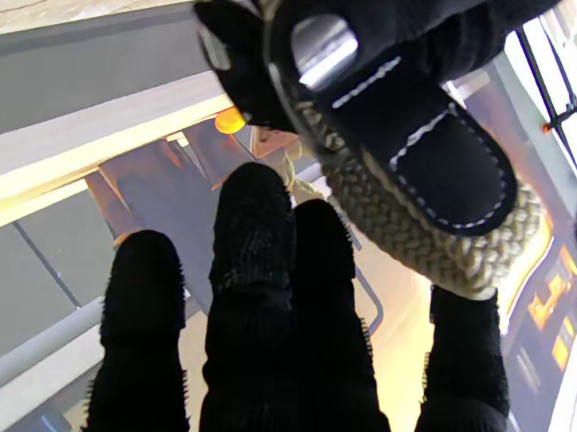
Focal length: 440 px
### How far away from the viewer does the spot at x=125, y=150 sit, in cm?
Close to 43.8 centimetres.

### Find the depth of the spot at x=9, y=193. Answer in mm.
Depth: 374 millimetres.

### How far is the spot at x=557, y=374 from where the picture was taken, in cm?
Approximately 78.2 centimetres.

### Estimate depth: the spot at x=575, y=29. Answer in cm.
Its depth is about 219.0 centimetres.

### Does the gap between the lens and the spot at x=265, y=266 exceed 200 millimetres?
No

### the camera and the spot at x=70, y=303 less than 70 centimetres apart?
Yes

